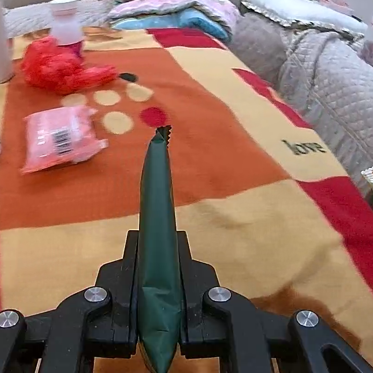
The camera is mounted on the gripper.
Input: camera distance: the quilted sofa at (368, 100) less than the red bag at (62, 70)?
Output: No.
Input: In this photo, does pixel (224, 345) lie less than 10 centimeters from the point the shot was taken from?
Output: Yes.
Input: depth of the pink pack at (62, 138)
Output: Roughly 22.5 centimeters.
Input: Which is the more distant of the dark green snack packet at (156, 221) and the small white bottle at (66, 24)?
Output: The small white bottle.
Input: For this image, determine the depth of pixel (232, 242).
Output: Roughly 20.7 centimeters.
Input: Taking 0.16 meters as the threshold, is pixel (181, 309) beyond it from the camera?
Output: No.
